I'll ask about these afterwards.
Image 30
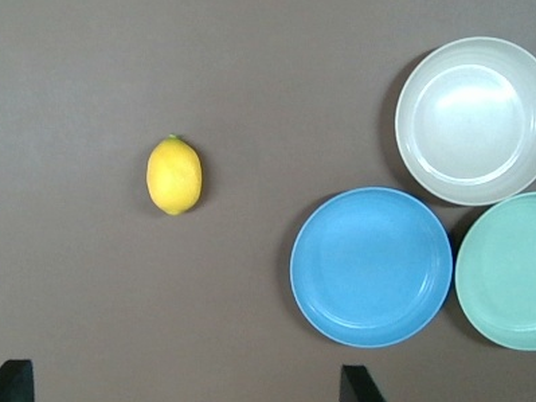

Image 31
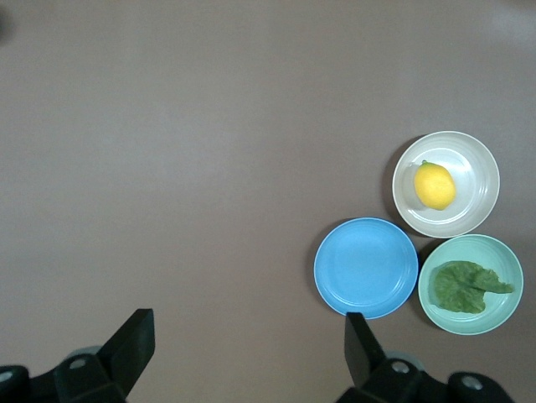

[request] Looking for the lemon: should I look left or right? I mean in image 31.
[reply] right
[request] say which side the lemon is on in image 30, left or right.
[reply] left
